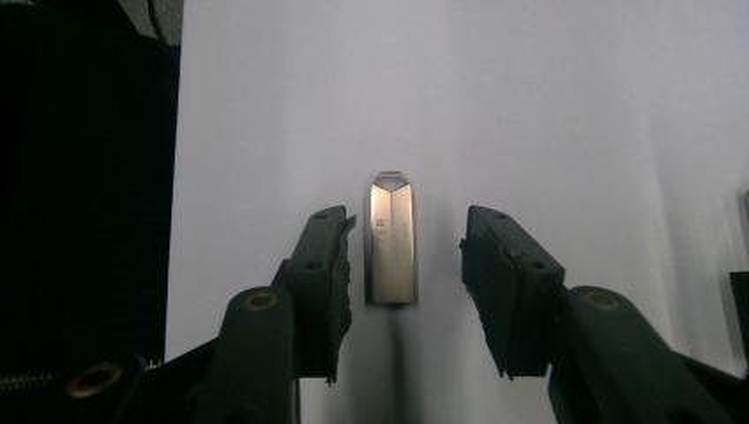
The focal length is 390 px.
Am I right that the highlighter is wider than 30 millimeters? This image doesn't seem to have a highlighter in it.
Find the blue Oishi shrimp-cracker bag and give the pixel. I don't see a blue Oishi shrimp-cracker bag.
